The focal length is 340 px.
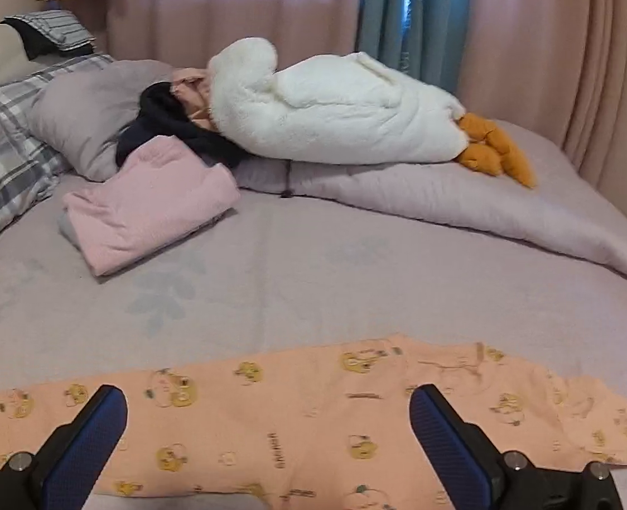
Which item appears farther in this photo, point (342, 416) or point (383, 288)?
point (383, 288)

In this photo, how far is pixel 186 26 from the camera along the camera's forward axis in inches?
42.62

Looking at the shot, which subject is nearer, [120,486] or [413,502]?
[120,486]

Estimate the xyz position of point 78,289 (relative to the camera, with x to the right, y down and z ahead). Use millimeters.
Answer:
(-303, 38, 367)

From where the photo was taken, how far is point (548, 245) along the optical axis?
0.586m

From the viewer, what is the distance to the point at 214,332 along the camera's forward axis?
348 millimetres

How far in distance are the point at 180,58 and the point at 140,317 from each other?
123.7cm

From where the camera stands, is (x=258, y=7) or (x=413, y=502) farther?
(x=258, y=7)

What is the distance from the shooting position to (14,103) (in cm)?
53.0

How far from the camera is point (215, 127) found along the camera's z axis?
565 mm

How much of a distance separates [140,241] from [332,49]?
3.621ft

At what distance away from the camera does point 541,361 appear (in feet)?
1.196

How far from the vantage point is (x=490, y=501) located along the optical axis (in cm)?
5.6

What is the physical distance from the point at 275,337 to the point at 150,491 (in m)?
0.202

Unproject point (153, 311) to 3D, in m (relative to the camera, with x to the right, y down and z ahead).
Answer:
(-0.183, 0.062, 0.358)

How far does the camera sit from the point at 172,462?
22.5 cm

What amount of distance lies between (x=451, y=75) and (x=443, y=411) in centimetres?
140.3

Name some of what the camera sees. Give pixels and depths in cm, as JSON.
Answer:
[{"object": "big white goose plush", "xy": [328, 110], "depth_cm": 51.0}, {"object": "lilac bed sheet", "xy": [272, 283], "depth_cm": 42.4}, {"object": "grey pillow", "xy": [88, 110], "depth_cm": 57.9}, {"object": "small peach shirt", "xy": [317, 445], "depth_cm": 25.7}, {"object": "rolled lilac quilt", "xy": [467, 205], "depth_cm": 58.2}, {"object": "folded pink garment", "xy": [149, 205], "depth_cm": 43.9}]
